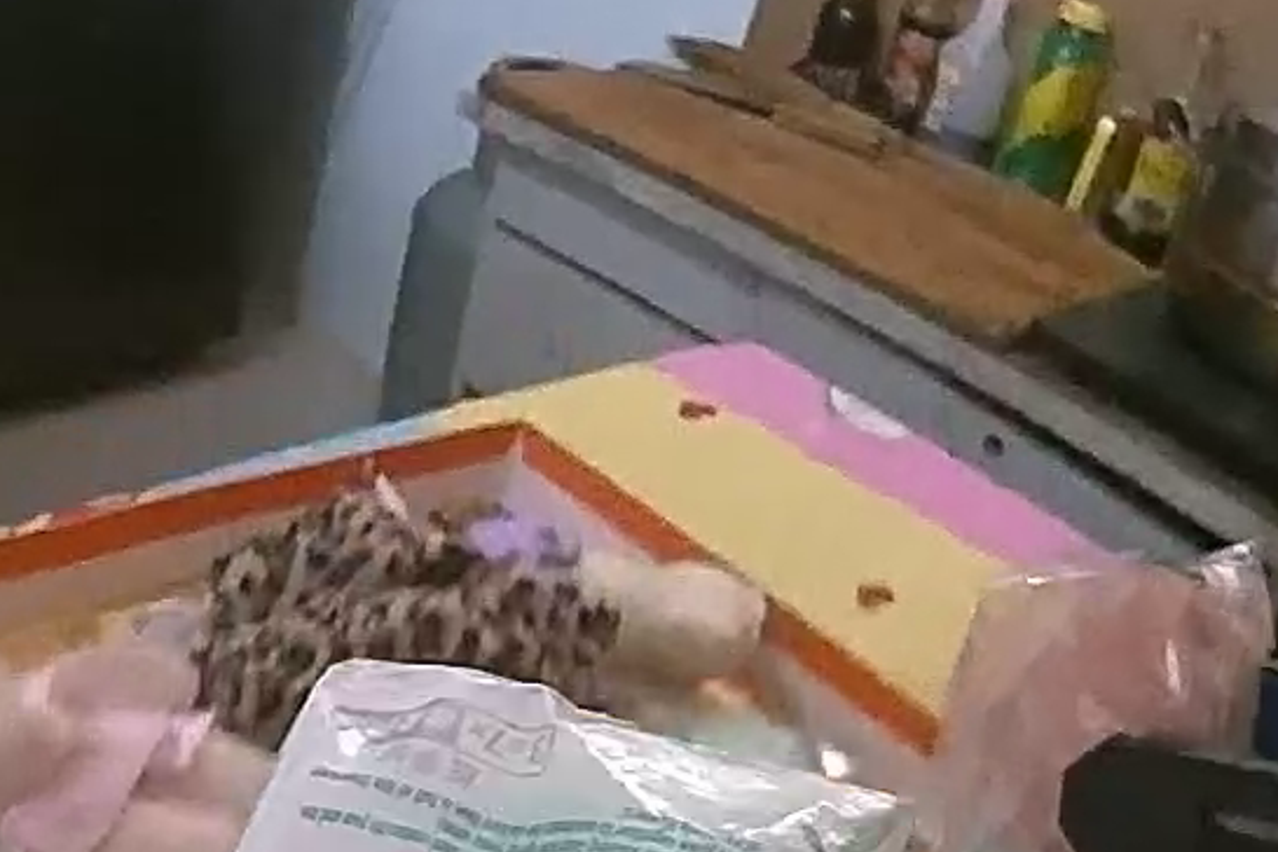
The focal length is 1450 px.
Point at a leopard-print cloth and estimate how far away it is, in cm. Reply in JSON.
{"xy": [354, 576], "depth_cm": 35.7}
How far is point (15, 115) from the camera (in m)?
1.848
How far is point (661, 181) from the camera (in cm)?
118.3
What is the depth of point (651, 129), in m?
1.260
